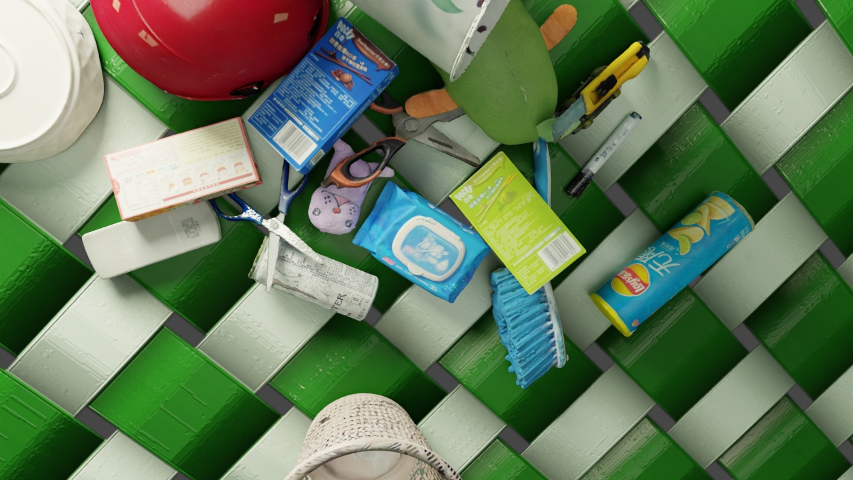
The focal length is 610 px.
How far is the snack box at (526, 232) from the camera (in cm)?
73.3
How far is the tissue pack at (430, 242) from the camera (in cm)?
74.4
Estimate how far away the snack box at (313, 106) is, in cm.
67.2
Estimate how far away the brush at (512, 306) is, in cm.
77.5
